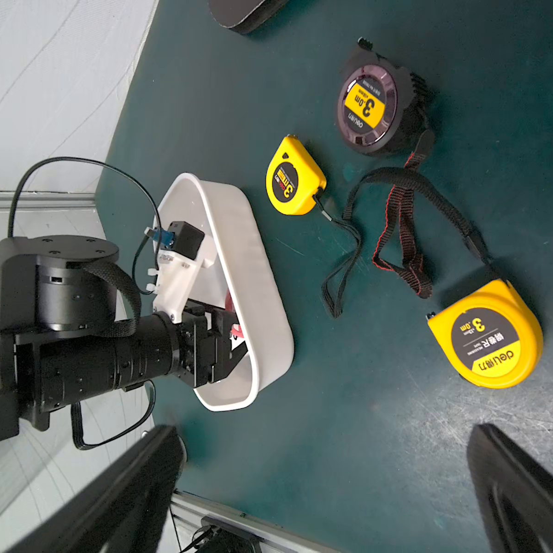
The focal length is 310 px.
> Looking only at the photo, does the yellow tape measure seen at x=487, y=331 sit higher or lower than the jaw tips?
higher
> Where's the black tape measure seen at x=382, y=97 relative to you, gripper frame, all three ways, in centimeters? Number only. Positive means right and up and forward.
[4.2, 9.1, 16.7]
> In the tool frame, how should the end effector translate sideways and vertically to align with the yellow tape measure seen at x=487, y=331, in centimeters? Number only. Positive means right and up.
[10.2, -2.7]
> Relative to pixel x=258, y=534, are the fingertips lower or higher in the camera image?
higher
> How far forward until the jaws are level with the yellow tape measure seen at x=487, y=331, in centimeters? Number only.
9.1
